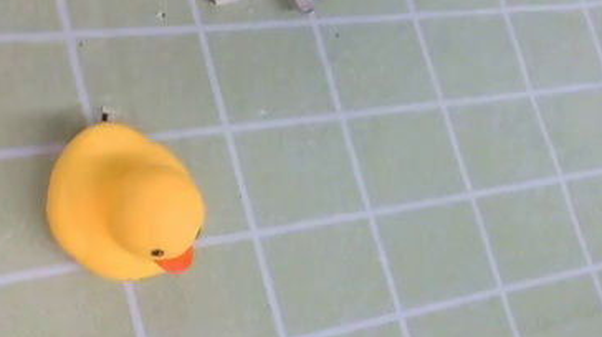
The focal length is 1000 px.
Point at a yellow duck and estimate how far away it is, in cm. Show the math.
Location: (126, 208)
Edges: (55, 167), (192, 246)
Size in pixels = sqrt((192 - 55)**2 + (246 - 167)**2) = 158 px
Physical size ~ 5.0 cm
Distance from the camera = focal length * physical size / size in pixels = 1000 * 5.0 / 158 = 31.6 cm
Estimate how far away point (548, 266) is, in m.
0.402
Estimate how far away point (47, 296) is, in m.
0.308
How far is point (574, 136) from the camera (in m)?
0.432
